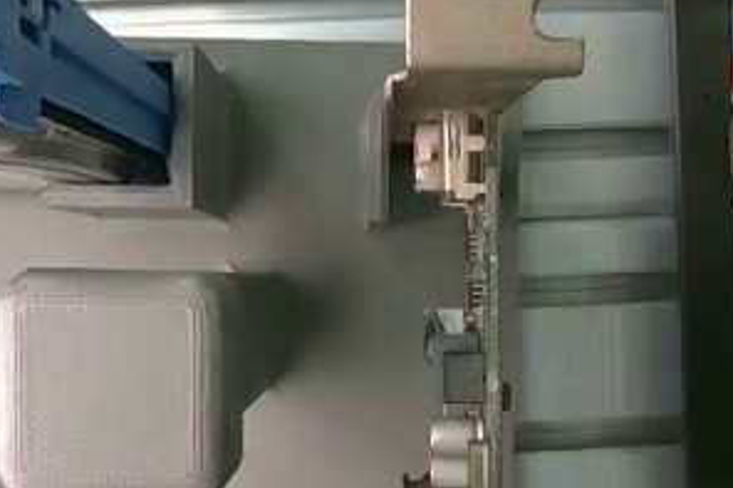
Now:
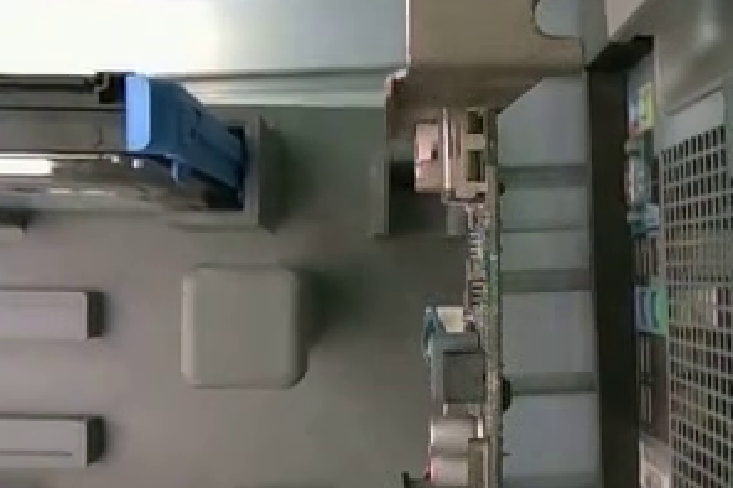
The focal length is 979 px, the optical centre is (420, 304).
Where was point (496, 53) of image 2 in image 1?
moved
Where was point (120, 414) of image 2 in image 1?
[2, 481]
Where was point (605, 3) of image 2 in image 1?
out of view
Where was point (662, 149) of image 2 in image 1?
out of view
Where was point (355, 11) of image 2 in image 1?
out of view
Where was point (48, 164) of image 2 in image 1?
out of view
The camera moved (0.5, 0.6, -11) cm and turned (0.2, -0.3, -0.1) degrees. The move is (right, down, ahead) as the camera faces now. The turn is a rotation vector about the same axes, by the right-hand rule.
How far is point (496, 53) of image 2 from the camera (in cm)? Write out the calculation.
In image 1: it moved, so can't triangulate
Estimated depth ≈ 12.5 cm
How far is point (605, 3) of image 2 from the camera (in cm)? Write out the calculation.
In image 1: out of view, so can't triangulate
Estimated depth ≈ 32.5 cm
